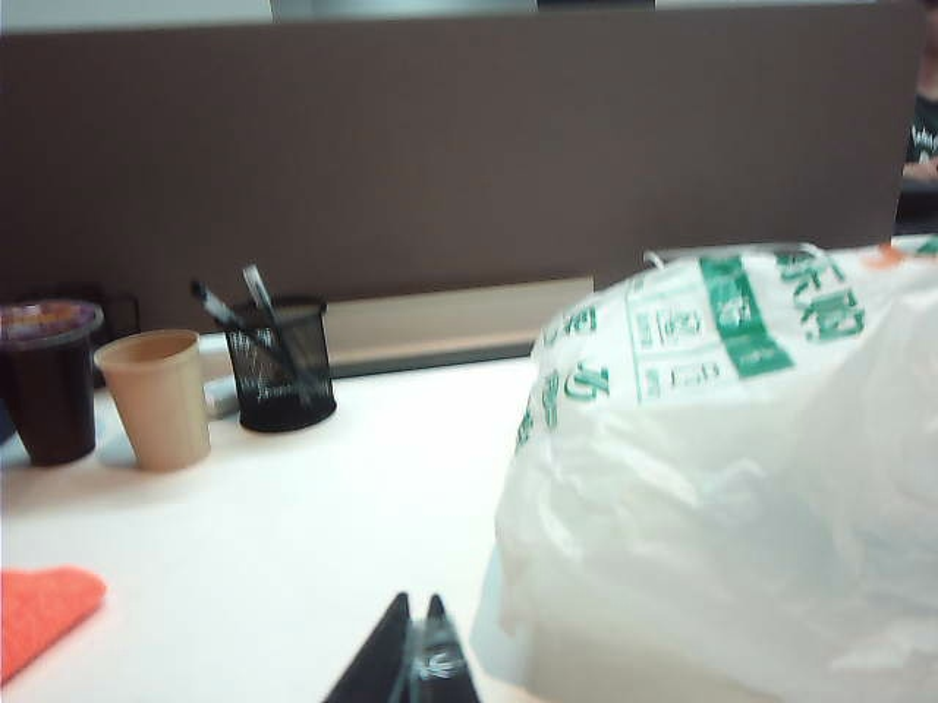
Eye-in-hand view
which of the bag and the paper cup at x=151, y=369 does the camera see from farther away
Answer:
I'd go with the paper cup.
